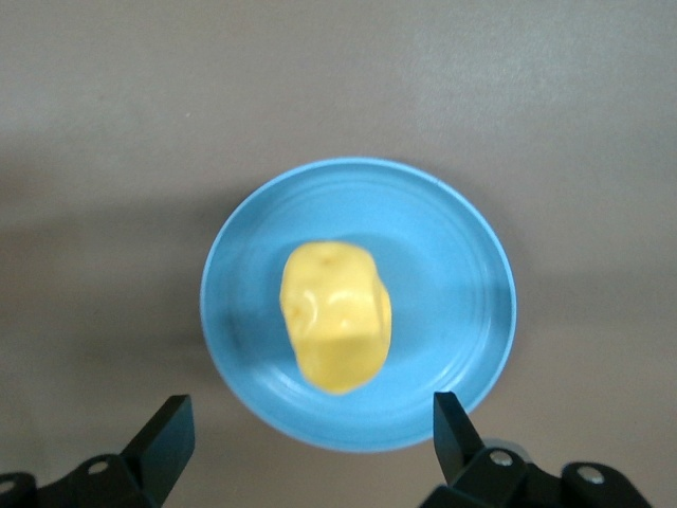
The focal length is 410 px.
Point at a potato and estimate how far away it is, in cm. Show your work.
Pixel: (335, 314)
Opposite edges: (318, 242), (358, 386)
Span in pixels = sqrt((358 - 318)**2 + (386 - 242)**2) = 149 px
Physical span ~ 9.2 cm
Depth = focal length * physical span / span in pixels = 410 * 9.2 / 149 = 25.3 cm
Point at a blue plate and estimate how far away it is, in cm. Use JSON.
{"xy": [455, 275], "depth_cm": 26.5}
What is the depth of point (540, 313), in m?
0.28
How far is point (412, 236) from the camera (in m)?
0.26
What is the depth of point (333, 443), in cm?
29.8
